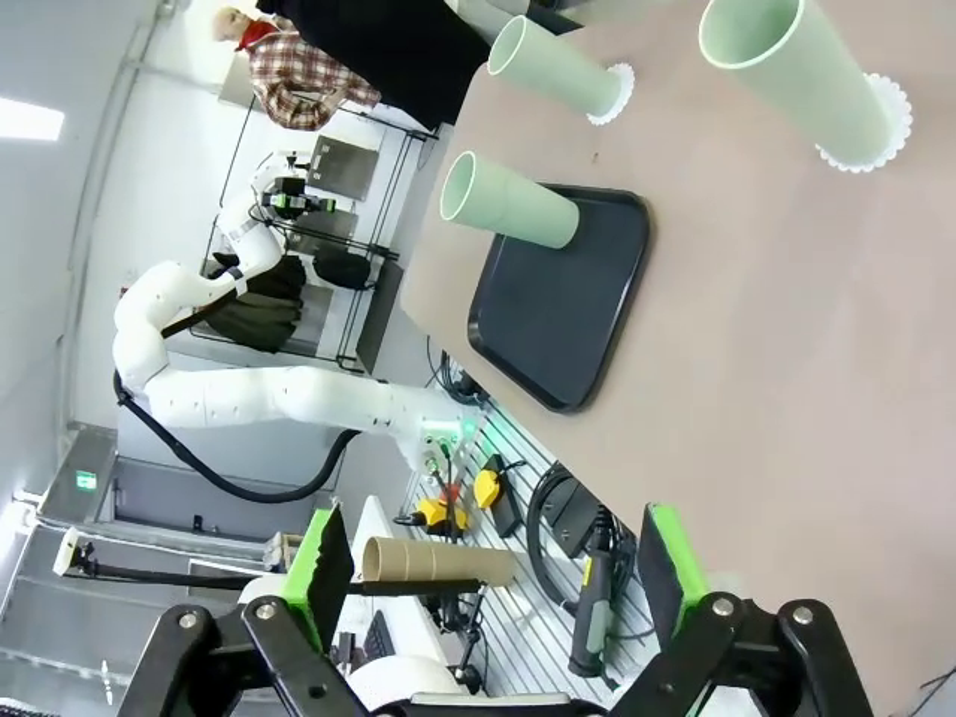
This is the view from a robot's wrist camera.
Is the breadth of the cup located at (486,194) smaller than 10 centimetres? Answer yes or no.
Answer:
yes
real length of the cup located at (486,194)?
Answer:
17.1 centimetres
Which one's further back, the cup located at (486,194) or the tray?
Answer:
the tray
